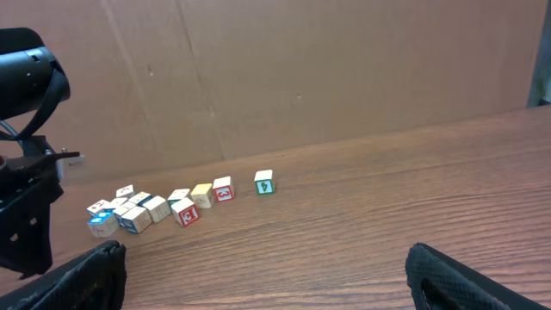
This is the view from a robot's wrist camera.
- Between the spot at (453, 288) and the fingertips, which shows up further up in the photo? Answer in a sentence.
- The fingertips are further up in the photo.
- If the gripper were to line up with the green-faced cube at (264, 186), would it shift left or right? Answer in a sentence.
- Compared with the jaws, the green-faced cube at (264, 186) is off to the left.
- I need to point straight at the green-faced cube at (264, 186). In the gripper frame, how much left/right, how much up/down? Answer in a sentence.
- In the gripper frame, pointing the fingers straight at the green-faced cube at (264, 186) calls for a shift of 17 mm to the left and 177 mm down.
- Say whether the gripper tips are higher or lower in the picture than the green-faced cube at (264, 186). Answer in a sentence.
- The gripper tips are lower in the picture.
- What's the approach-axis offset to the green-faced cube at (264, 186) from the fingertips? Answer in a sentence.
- Projected onto the approach axis, the distance from the fingertips to the green-faced cube at (264, 186) comes to 339 mm.
